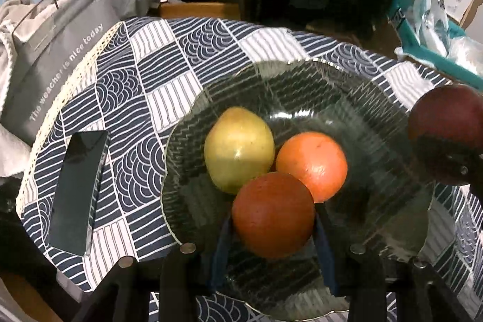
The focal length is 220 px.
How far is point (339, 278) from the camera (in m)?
0.063
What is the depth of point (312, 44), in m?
0.278
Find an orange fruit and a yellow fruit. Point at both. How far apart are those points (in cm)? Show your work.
Orange fruit: at (310, 156), depth ≈ 17.0 cm
Yellow fruit: at (238, 145), depth ≈ 16.9 cm
Difference across the image ≈ 5.8 cm
Depth difference = 17.0 - 16.9 = 0.1 cm
Total distance = sqrt(difference across the image^2 + depth difference^2) = sqrt(5.8^2 + 0.1^2) = 5.8 cm
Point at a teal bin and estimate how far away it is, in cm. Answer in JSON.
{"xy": [447, 67], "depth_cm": 37.4}
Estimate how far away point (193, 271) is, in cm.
6.6
